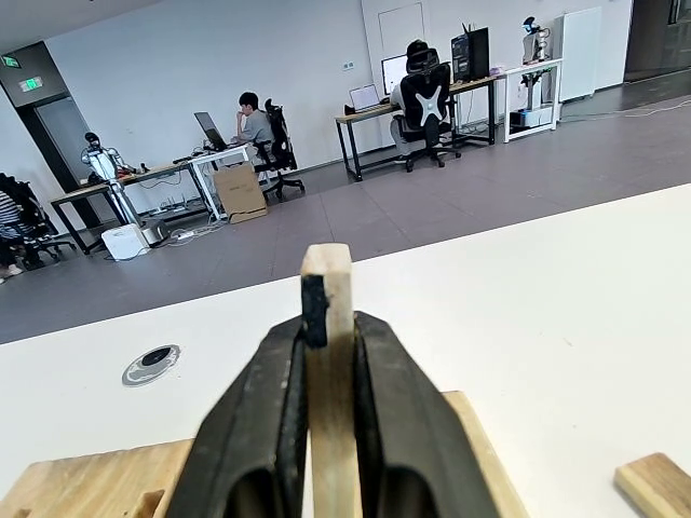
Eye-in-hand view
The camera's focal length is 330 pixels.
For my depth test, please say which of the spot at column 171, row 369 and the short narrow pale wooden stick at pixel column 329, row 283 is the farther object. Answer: The farther one is the spot at column 171, row 369.
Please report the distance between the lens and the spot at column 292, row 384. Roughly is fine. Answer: 7 cm.
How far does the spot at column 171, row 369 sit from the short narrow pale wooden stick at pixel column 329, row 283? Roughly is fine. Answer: Looks like 29 cm.
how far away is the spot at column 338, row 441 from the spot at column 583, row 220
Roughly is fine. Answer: Around 39 cm.
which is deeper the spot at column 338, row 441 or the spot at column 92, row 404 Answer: The spot at column 92, row 404 is the more distant one.
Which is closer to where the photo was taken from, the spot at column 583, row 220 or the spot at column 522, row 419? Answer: The spot at column 522, row 419 sits closer.
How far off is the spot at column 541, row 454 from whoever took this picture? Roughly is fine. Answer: It's roughly 17 cm from the lens.
